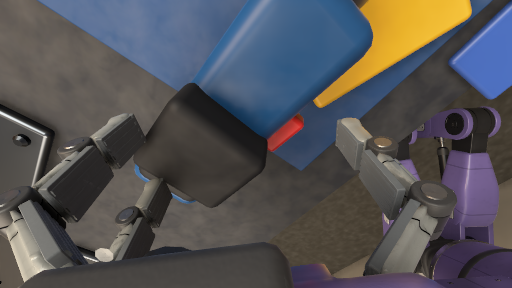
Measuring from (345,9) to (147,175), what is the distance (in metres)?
0.199

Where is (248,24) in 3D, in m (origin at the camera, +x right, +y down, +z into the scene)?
(-0.004, -0.069, 0.126)

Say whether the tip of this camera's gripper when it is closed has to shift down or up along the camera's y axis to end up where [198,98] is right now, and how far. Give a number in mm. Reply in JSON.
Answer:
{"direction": "up", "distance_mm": 31}

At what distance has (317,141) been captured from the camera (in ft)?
1.079

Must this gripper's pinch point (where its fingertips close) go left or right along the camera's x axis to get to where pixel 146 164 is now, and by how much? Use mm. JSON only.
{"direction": "left", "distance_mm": 70}

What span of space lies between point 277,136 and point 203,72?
7.5 cm

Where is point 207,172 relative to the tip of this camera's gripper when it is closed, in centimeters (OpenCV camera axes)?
(-2.6, 1.9, 0.3)

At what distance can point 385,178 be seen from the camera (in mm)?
98

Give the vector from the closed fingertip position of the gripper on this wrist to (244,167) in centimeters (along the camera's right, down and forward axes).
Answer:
(0.1, 1.5, -0.4)

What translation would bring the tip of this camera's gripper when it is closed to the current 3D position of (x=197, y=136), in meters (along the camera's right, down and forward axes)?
(-0.028, -0.006, -0.015)

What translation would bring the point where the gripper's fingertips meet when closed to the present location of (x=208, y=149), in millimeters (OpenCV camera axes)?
(-22, 2, -10)

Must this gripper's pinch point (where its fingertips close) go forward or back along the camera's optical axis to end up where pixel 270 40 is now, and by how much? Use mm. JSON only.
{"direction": "back", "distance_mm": 25}

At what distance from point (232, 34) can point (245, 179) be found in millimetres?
95

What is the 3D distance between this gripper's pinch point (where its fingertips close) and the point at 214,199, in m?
0.053

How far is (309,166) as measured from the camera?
1.188ft

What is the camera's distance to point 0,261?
515 millimetres

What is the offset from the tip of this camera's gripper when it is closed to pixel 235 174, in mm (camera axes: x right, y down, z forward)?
(-6, 20, 0)

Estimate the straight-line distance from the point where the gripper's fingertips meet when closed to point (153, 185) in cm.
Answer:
7.0

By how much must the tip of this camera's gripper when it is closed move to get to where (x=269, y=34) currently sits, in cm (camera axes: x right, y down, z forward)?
(1.7, -6.4, -2.7)

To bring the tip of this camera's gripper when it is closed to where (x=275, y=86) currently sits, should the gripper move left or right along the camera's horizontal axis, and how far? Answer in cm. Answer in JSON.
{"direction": "right", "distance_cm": 2.2}
